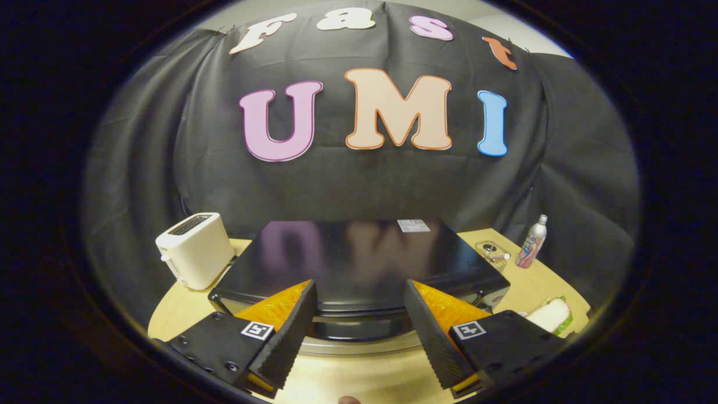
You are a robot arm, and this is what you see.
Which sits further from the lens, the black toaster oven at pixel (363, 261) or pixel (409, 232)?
Pixel (409, 232), by depth.
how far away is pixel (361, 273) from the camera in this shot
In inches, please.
Roughly 7.5 inches from the viewpoint.
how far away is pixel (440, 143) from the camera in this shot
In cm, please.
It's 57.1 centimeters away.
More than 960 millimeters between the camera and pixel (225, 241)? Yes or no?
No.
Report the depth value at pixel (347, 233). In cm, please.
About 28.5 centimeters from the camera.
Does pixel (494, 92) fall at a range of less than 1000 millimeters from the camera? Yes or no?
Yes.
